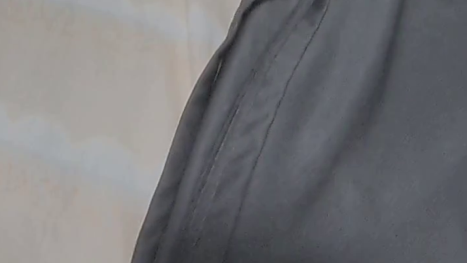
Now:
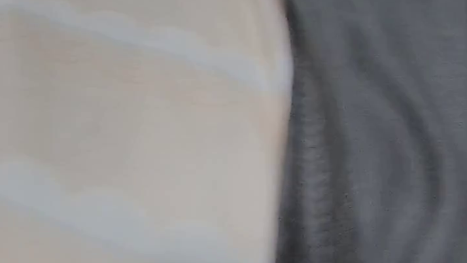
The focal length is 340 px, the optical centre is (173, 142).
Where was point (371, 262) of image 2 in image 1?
[255, 180]
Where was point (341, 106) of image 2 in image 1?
[246, 53]
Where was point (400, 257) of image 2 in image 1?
[283, 178]
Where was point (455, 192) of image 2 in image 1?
[351, 130]
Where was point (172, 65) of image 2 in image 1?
[104, 20]
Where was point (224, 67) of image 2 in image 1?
[147, 21]
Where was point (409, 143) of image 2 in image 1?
[308, 85]
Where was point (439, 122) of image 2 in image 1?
[346, 69]
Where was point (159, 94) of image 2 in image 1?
[90, 44]
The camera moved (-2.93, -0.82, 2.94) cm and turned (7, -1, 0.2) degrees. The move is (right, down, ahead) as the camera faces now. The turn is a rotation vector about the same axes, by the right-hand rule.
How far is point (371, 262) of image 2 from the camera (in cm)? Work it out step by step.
In image 1: (255, 180)
Lens distortion: too large to triangulate
Estimated depth ~ 9.5 cm
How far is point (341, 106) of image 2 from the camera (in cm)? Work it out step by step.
In image 1: (246, 53)
Lens distortion: too large to triangulate
Estimated depth ~ 12.3 cm
